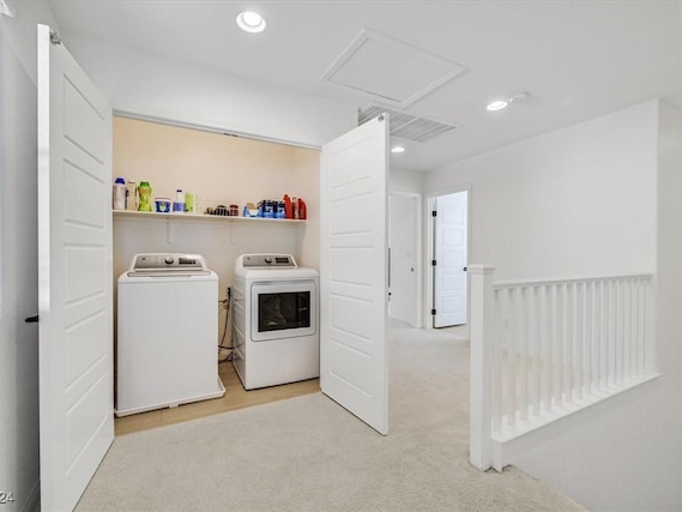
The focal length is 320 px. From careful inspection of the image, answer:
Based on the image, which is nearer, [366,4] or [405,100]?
[366,4]

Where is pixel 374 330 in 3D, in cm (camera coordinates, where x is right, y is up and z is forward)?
(22, -49, 214)

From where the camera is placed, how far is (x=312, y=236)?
3319mm

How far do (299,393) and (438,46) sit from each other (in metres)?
2.72

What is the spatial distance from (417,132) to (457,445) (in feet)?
9.77

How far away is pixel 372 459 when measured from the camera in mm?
1817

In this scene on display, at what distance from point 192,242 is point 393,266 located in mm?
3520

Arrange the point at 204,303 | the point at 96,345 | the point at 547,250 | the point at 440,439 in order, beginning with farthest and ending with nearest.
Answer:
the point at 547,250 → the point at 204,303 → the point at 440,439 → the point at 96,345

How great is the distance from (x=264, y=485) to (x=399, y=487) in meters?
0.67

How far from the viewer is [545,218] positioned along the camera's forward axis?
369 cm

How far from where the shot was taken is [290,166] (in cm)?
386

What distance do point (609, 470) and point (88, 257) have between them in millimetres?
3814

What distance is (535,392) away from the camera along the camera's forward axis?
2198 millimetres

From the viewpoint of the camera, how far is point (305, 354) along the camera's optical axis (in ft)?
9.66

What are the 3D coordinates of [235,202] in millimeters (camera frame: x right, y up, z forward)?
(-1173, 597, 3539)

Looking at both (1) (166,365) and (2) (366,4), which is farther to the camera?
(1) (166,365)

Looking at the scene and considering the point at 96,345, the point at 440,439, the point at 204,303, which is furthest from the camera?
the point at 204,303

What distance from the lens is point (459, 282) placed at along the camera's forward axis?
5.45m

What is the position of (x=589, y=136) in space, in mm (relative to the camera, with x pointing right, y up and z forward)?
(2458, 1193, 3317)

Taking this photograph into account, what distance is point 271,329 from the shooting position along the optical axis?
110 inches

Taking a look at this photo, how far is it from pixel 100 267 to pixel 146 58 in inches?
57.2

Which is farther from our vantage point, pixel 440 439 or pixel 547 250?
pixel 547 250

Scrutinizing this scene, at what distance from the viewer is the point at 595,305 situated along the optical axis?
8.51 feet
